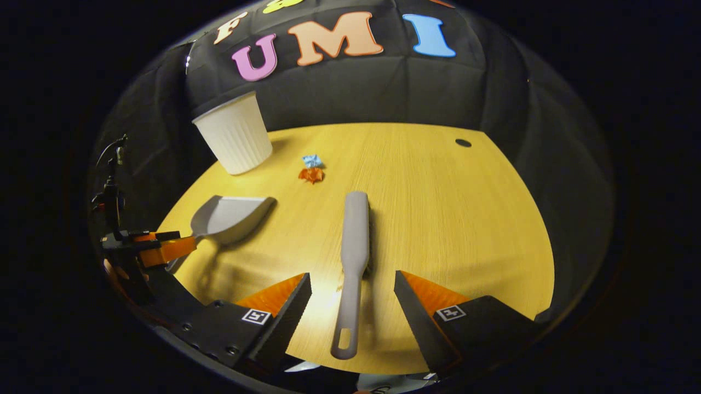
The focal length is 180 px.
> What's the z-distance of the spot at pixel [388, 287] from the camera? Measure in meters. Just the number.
0.204
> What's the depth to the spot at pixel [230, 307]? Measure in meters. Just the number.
0.064
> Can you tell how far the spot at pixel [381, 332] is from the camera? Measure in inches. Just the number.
6.2
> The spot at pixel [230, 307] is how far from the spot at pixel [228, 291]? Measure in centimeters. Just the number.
22.3
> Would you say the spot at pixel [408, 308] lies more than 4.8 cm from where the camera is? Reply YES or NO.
YES
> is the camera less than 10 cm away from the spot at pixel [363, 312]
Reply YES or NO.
NO
